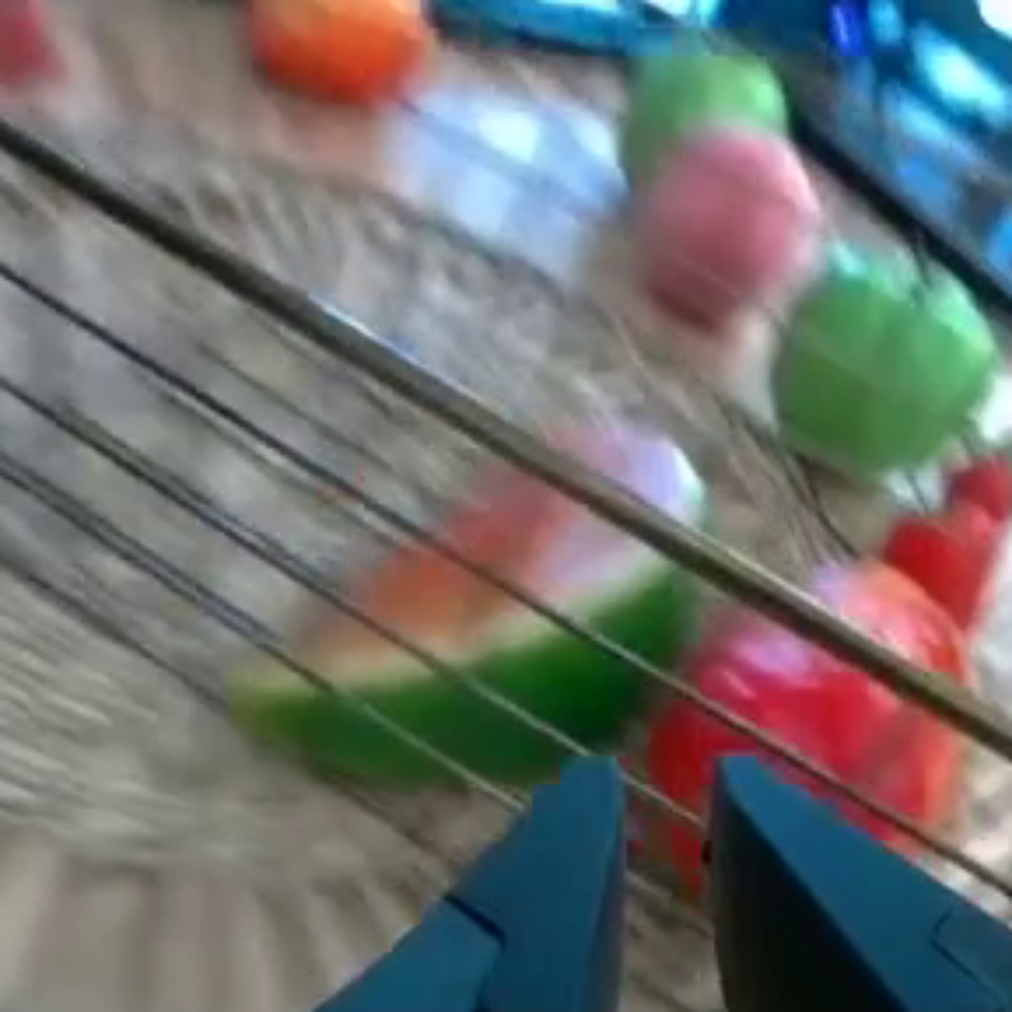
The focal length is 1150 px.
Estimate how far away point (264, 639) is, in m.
0.279
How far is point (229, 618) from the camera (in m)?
0.279
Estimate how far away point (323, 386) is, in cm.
36.1
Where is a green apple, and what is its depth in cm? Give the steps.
Location: (887, 351)
Endpoints: (844, 471), (920, 272)
Apparent size = √((920 − 844)² + (471 − 272)²) = 213 px
Actual size ≈ 7.5 cm
Depth = focal length × actual size / apparent size = 1150 × 7.5 / 213 = 40.5 cm
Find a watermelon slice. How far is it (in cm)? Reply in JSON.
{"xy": [646, 618], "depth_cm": 26.8}
